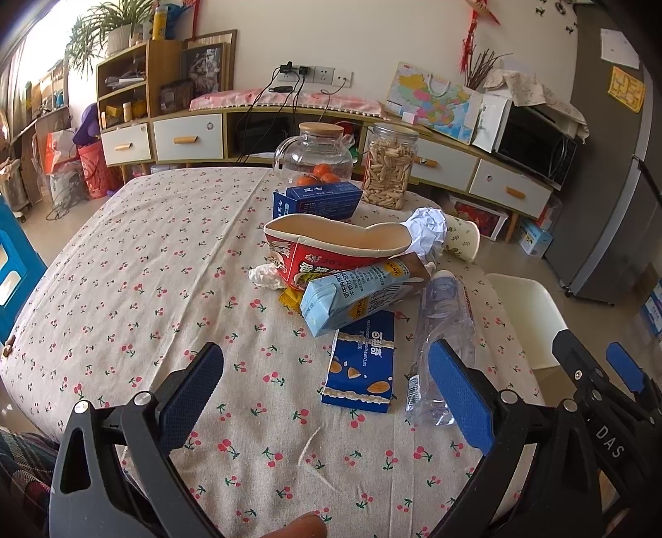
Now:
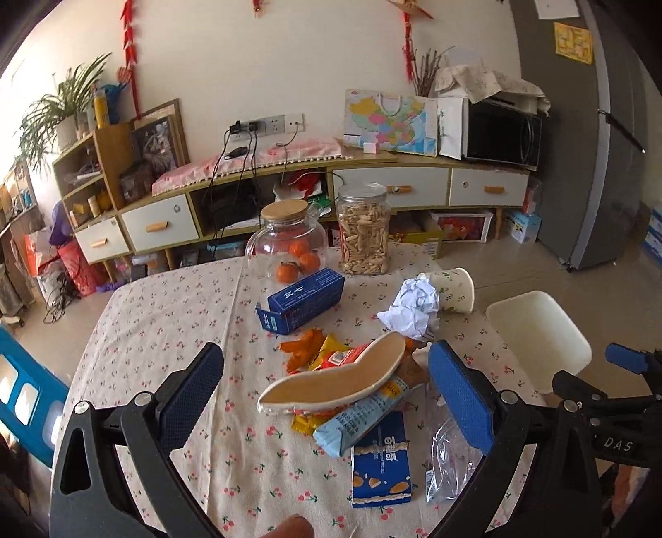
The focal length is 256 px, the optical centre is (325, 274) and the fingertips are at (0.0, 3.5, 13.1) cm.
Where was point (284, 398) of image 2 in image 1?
[290, 227]
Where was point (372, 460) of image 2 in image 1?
[356, 349]
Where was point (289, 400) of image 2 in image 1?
[295, 232]
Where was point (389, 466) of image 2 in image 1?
[372, 360]
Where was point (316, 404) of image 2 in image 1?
[321, 243]
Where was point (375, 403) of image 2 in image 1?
[375, 273]
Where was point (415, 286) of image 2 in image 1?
[426, 213]
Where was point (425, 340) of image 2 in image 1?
[427, 260]
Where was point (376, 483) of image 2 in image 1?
[355, 374]
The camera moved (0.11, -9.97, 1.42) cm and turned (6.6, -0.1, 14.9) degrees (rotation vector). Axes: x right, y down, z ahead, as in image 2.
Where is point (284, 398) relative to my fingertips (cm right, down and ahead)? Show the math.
Match in image 1: (290, 227)
Lens distortion: too large to triangulate
Depth by eye: about 17.7 cm
Right of the camera: about -3.2 cm
Down from the camera: about 9.5 cm
Offset = (right, down, depth) - fingertips = (-3.2, 9.5, 17.7) - (0.0, 3.5, 13.1) = (-3.2, 6.0, 4.6) cm
Is that point where the fingertips would close? no
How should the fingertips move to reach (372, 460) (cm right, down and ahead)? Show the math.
Match in image 1: (356, 349)
Lens distortion: too large to triangulate
Depth by eye: about 19.8 cm
Right of the camera: about 4.6 cm
Down from the camera: about 18.2 cm
Offset = (right, down, depth) - fingertips = (4.6, 18.2, 19.8) - (0.0, 3.5, 13.1) = (4.6, 14.7, 6.7) cm
Is that point where the fingertips would close? no
